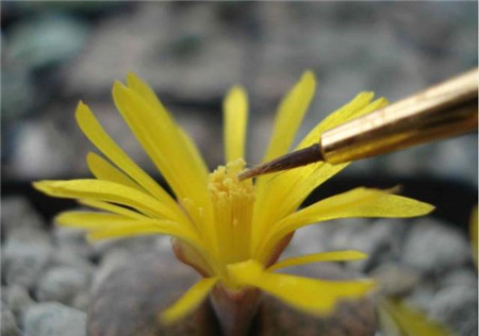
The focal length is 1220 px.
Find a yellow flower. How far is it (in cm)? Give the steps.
Location: (219, 199)
Edge pixels: (34, 183), (427, 212)
Span in pixels = √((427 − 34)² + (212 − 183)²) = 394 px
Actual span ≈ 2.7 cm
Depth = focal length × actual span / span in pixels = 1220 × 2.7 / 394 = 8.4 cm
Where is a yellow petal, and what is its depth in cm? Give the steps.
Location: (352, 210)
Edge pixels: (271, 231), (431, 205)
Span in pixels = √((431 − 271)² + (231 − 205)²) = 162 px
Actual span ≈ 1.1 cm
Depth = focal length × actual span / span in pixels = 1220 × 1.1 / 162 = 8.3 cm
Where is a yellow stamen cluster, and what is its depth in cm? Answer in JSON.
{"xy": [231, 212], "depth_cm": 8.3}
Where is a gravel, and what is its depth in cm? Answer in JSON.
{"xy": [434, 247], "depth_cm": 11.5}
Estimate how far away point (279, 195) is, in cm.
8.5
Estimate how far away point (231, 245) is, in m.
0.083
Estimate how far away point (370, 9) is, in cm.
16.8
